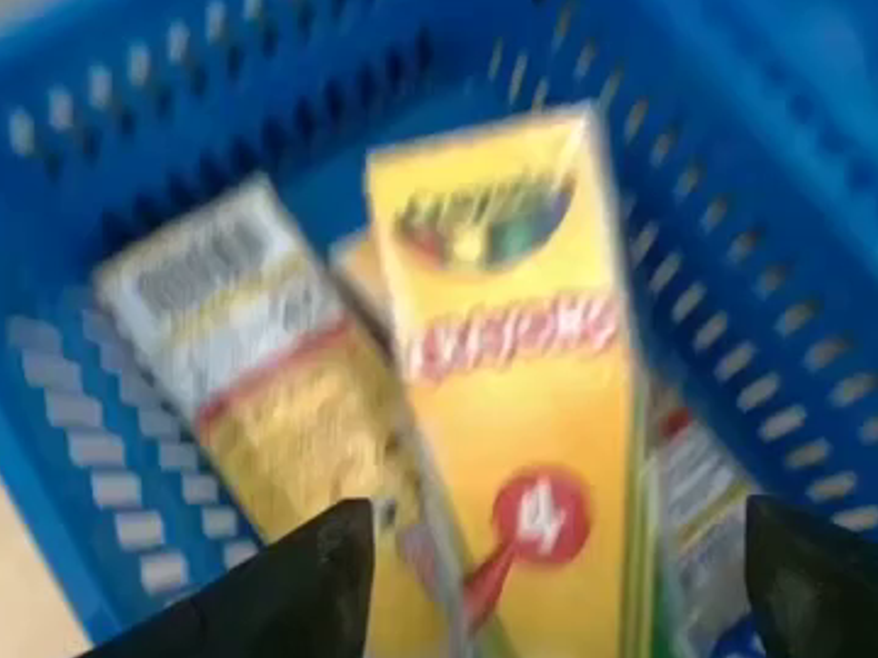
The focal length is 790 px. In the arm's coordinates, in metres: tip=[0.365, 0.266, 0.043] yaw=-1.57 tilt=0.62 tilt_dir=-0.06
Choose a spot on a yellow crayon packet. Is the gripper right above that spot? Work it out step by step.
Yellow crayon packet: pixel (523, 427)
Spot straight below the gripper: (524, 544)
Gap right in the image: about -0.003 m
Gap up in the image: about 0.015 m
Image right, in the arm's axes = (cos(yaw), sin(yaw)) = (cos(-1.57), sin(-1.57)) = (0.001, -1.000)
Image up, in the arm's axes = (-sin(yaw), cos(yaw)) = (1.000, 0.001)
Move = gap right * image right + gap up * image up = -0.003 * (0.001, -1.000) + 0.015 * (1.000, 0.001) = (0.015, 0.003) m
Target = tip + move = (0.365, 0.266) + (0.015, 0.003) = (0.380, 0.269) m
Length of the move = sqrt(0.015^2 + 0.003^2) = 0.015 m
Lined up (within 0.02 m)? 0.015 < 0.02, so yes
